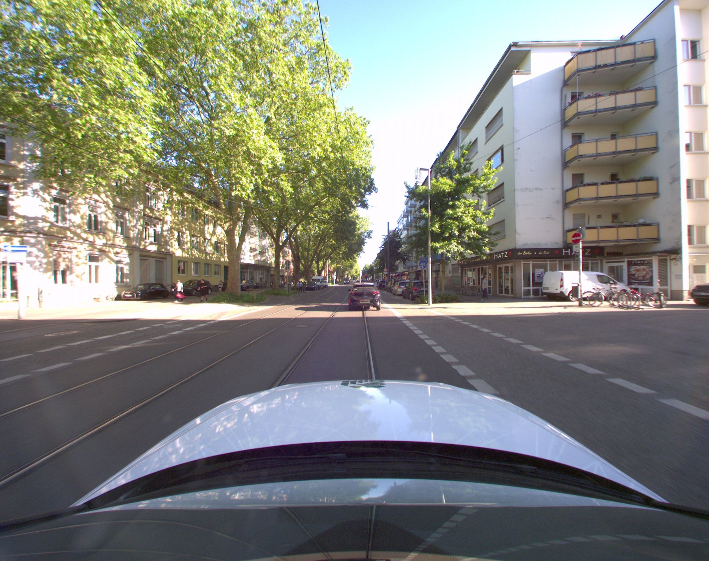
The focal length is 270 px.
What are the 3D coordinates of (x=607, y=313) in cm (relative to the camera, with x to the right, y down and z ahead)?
(999, 137, 1070)

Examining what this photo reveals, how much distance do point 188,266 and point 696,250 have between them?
44.2 metres

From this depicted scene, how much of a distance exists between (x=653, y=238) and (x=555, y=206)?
553cm

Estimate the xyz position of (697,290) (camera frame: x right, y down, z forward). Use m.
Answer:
(15.91, 0.55, 12.48)

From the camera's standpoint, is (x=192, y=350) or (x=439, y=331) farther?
(x=439, y=331)

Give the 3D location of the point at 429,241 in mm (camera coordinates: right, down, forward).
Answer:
(4501, -2370, 17010)

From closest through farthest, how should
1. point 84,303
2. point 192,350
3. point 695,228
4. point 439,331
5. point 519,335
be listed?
point 192,350 < point 519,335 < point 439,331 < point 695,228 < point 84,303

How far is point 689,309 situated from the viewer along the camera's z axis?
1127cm

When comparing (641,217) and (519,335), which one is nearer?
(519,335)

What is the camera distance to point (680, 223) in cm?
1505

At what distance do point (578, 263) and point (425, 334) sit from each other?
19277mm

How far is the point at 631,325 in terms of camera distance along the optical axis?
7.99 meters

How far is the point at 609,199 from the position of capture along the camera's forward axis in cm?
1694

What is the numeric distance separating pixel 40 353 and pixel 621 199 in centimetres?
2740

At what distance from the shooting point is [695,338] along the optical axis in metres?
6.25

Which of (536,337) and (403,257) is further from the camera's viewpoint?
(403,257)

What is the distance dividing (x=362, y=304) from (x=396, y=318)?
9.18 ft

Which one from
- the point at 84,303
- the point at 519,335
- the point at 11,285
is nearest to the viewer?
the point at 519,335

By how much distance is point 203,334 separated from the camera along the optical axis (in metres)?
8.35

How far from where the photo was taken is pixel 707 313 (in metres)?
9.93

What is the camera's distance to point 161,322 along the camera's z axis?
11205 millimetres

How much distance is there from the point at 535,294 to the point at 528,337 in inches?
543

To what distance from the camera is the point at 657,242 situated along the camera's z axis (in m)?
16.3
